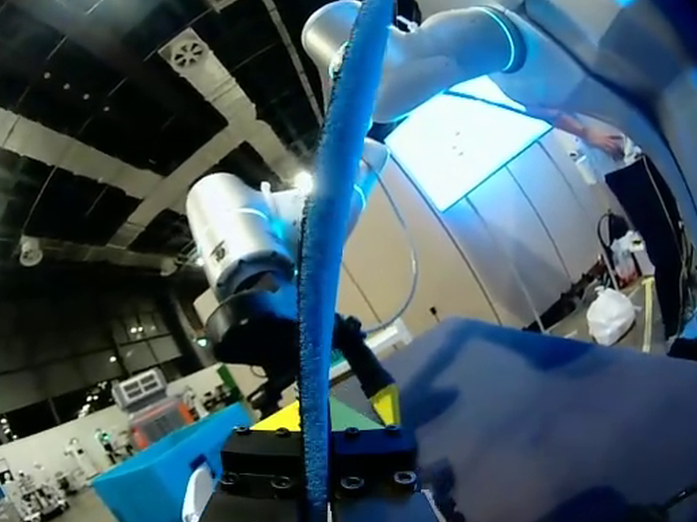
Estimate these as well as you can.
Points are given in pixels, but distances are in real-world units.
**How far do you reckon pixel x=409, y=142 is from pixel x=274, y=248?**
about 183 centimetres

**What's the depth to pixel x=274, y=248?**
about 29 centimetres

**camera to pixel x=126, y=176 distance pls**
about 414 centimetres

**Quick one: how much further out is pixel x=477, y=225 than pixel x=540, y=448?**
about 180 centimetres

